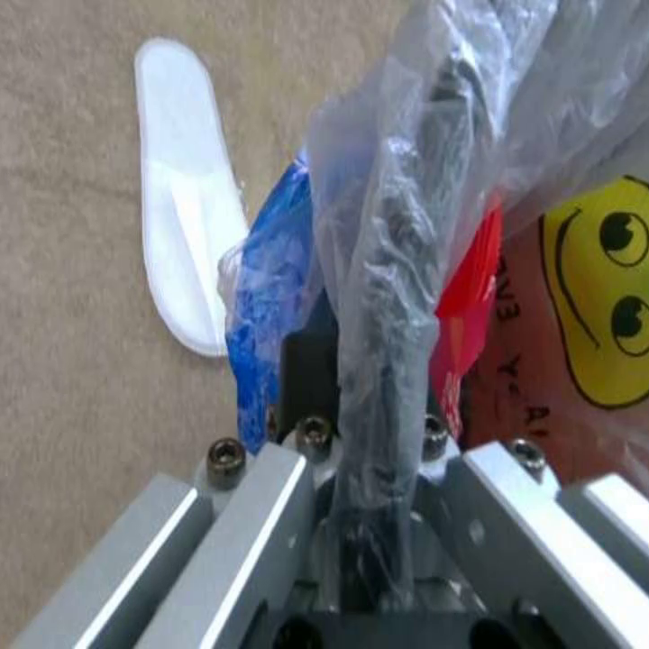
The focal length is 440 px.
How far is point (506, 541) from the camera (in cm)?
7.5
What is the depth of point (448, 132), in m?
0.094
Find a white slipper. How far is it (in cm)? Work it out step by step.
Pixel: (192, 205)
Edge pixels: (143, 199), (238, 195)
Size in pixels = sqrt((238 - 143)^2 + (199 - 195)^2) = 95 px
Real size: about 9.5 cm
Depth = focal length * real size / size in pixels = 440 * 9.5 / 95 = 44.0 cm
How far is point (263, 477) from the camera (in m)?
0.084
